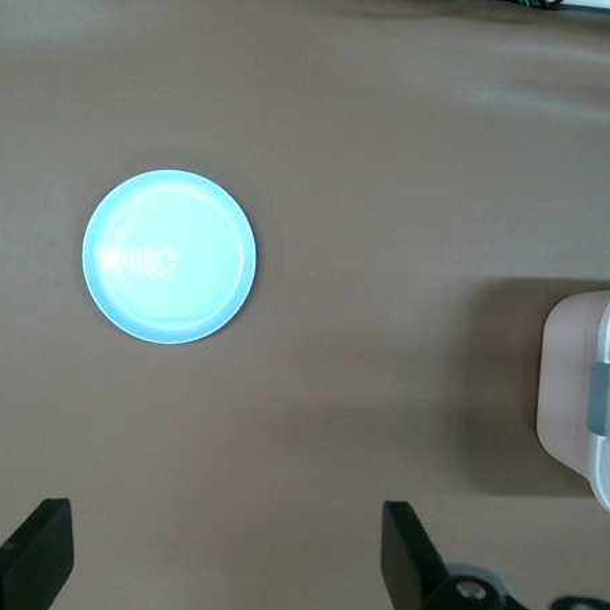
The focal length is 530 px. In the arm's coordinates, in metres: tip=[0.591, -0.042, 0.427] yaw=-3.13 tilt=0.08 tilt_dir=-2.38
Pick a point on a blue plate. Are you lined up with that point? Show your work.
Blue plate: at (169, 243)
Going straight down, the gripper lands at: (229, 373)
Offset right in the image ≈ -0.063 m
Offset up in the image ≈ 0.146 m
Image right, in the arm's axes = (cos(yaw), sin(yaw)) = (cos(-3.13), sin(-3.13)) = (-1.000, -0.012)
Image up, in the arm's axes = (-sin(yaw), cos(yaw)) = (0.012, -1.000)
Move = offset right × image right + offset up × image up = -0.063 × (-1.000, -0.012) + 0.146 × (0.012, -1.000) = (0.065, -0.145) m
Goal = tip + move = (0.591, -0.042) + (0.065, -0.145) = (0.656, -0.187) m
Length of the move = √(0.065² + (-0.145)²) = 0.159 m
Lined up (within 0.02 m)? 0.159 ≥ 0.02, so no
